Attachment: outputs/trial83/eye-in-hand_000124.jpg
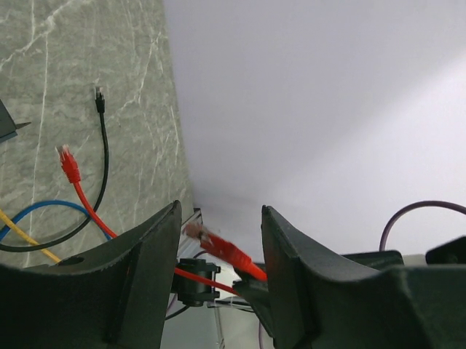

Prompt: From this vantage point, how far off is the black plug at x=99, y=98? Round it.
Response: ~47 cm

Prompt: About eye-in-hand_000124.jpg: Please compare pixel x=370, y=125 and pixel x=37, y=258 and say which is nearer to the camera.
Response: pixel x=37, y=258

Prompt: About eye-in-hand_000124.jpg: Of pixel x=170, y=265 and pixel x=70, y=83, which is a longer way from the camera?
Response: pixel x=70, y=83

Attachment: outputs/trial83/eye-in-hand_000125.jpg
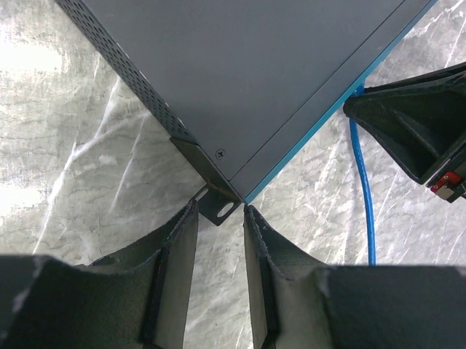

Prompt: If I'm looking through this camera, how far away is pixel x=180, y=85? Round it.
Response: ~13 cm

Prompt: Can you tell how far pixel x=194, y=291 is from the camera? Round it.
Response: ~21 cm

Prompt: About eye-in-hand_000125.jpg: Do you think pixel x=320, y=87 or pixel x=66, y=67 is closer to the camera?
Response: pixel x=66, y=67

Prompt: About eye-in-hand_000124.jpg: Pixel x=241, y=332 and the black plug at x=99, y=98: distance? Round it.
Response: ~96 cm

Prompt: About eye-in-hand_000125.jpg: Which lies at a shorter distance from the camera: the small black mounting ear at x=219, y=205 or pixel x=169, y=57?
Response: pixel x=169, y=57

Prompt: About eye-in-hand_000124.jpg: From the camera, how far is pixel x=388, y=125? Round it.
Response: ~67 cm

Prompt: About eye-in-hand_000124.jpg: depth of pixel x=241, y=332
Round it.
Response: ~106 cm

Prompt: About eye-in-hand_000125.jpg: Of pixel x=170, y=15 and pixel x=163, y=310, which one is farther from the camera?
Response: pixel x=170, y=15

